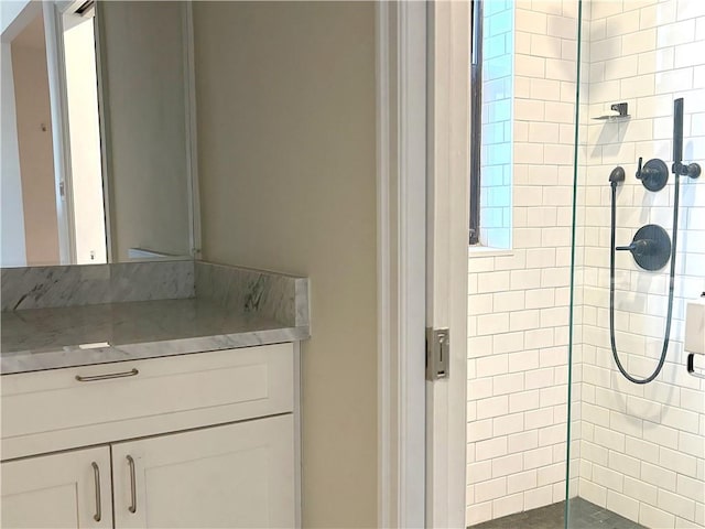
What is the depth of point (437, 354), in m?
1.198
